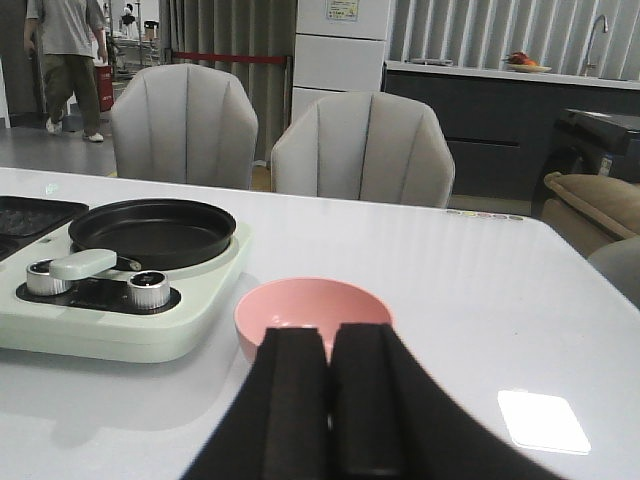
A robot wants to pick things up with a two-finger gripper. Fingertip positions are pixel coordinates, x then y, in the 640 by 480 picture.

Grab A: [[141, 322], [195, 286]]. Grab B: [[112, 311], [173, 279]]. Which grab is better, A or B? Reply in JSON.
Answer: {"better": "B", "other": "slips"}

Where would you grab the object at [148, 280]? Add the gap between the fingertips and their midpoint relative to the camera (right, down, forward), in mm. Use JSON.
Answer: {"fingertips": [[112, 298], [182, 292]], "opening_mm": 54, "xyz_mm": [-138, 55, 404]}

